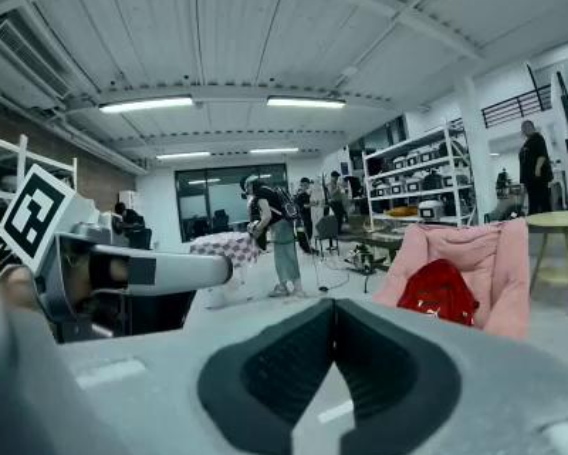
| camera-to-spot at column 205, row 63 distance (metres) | 2.17 |
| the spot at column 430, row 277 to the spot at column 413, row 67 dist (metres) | 3.17 |
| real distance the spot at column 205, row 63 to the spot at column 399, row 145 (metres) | 3.09 |
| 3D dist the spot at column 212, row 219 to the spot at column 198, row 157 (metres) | 1.67 |
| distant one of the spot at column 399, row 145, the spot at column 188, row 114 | spot at column 188, row 114 |
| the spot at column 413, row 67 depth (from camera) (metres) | 2.25 |
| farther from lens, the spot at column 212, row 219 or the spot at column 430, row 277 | spot at column 212, row 219 |
